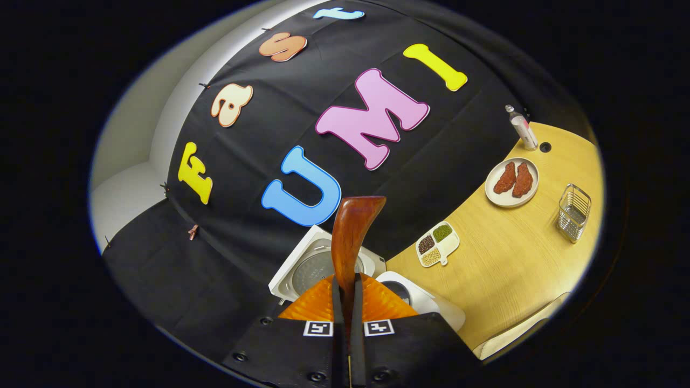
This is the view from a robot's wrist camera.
(1) What depth would a depth sensor at the camera report for pixel [443, 150]?
(A) 57.9 centimetres
(B) 38.4 centimetres
Solution: (A) 57.9 centimetres
(2) How far is pixel [295, 110] from where the picture was taken?
(A) 56.9 centimetres
(B) 97.2 centimetres
(C) 166.0 centimetres
(D) 283.7 centimetres
Solution: (A) 56.9 centimetres
(3) When you look at this photo, can you tell me which of the two, pixel [315, 92] or pixel [287, 279], is positioned farther away from the camera that took it?
(A) pixel [287, 279]
(B) pixel [315, 92]
Solution: (B) pixel [315, 92]
(4) How far off is pixel [306, 163] from whoever took this picture?
(A) 65.0 centimetres
(B) 31.5 centimetres
Solution: (A) 65.0 centimetres
(5) Give the depth of pixel [358, 202] relative to the camera.
(A) 23.1 centimetres
(B) 11.0 centimetres
Solution: (B) 11.0 centimetres
